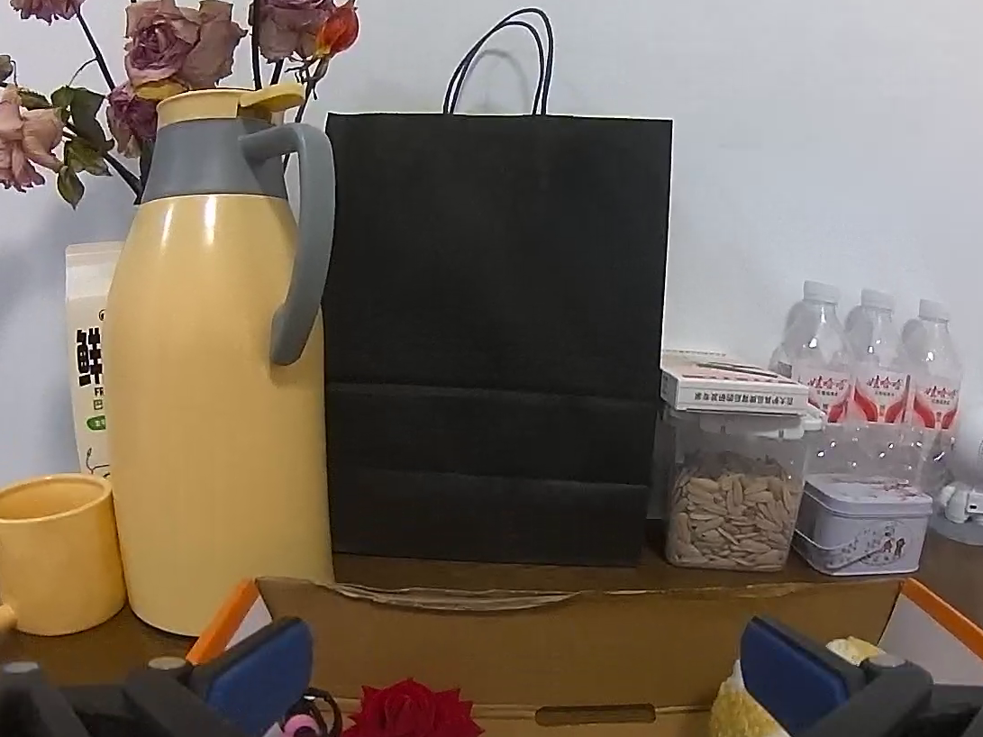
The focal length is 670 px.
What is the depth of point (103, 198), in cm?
52.8
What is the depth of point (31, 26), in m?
0.468
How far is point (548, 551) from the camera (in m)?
0.491
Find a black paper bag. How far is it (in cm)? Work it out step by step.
Position in the image: (498, 254)
Edges: (485, 559), (500, 116)
Apparent size = sqrt((500 - 485)**2 + (559 - 116)**2) = 443 px
Actual size ~ 32.2 cm
Depth = focal length * actual size / apparent size = 670 * 32.2 / 443 = 48.7 cm
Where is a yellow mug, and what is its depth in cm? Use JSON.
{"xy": [48, 547], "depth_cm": 31.4}
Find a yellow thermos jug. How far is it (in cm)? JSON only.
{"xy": [213, 303], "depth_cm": 31.5}
